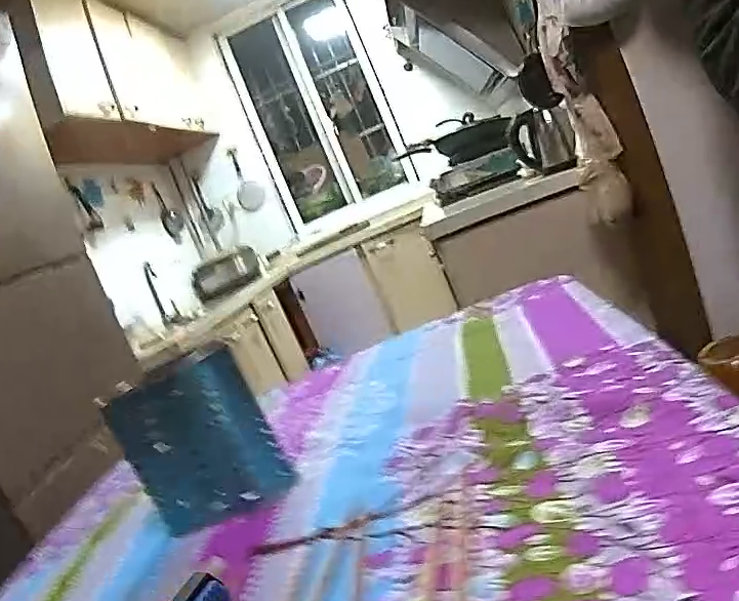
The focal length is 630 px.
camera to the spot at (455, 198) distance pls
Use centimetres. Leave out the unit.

227.0

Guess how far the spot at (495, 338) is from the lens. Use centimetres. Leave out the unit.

68.5

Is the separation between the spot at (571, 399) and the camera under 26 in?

yes

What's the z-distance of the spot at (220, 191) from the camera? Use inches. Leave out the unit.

143.8

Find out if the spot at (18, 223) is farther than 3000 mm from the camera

no

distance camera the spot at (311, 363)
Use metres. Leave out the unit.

3.122

